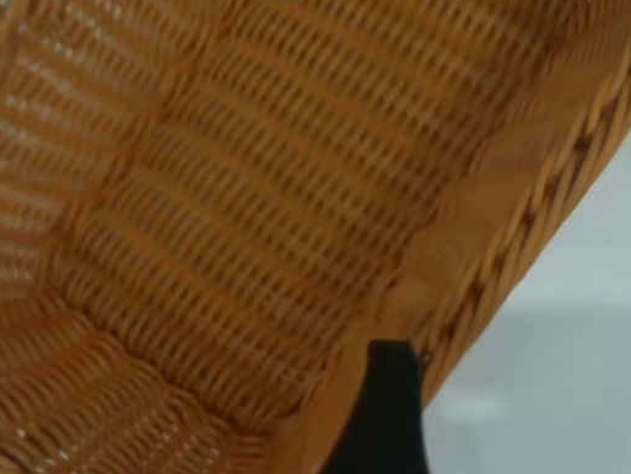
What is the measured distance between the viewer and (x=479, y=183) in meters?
0.28

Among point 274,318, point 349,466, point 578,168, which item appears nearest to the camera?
point 349,466

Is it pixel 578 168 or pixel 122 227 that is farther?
pixel 122 227

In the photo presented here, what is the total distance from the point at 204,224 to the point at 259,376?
6.8 cm

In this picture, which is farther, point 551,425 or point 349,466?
point 551,425

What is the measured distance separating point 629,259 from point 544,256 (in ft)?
0.10

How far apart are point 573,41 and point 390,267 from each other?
112 mm

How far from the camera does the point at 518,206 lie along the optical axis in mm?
220

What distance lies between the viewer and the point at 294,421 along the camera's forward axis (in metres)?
0.30

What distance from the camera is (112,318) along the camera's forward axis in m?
0.32

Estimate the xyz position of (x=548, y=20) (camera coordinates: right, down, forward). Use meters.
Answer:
(0.093, -0.087, 0.300)

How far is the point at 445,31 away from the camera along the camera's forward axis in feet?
1.01

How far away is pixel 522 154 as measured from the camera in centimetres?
25.3

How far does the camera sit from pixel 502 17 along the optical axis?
0.30 m

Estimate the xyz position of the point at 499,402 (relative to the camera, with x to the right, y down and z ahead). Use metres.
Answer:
(0.072, 0.065, 0.293)

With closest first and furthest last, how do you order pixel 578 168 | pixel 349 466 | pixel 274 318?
pixel 349 466 → pixel 578 168 → pixel 274 318

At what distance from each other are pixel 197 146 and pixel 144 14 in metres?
0.06

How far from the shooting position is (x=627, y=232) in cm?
29.1

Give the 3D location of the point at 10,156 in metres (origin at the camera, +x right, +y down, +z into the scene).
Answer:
(-0.119, -0.031, 0.299)

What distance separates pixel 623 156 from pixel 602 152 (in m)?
0.09

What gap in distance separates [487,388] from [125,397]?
0.14 metres

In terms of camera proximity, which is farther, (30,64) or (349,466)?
(30,64)

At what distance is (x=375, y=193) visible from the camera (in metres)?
0.31
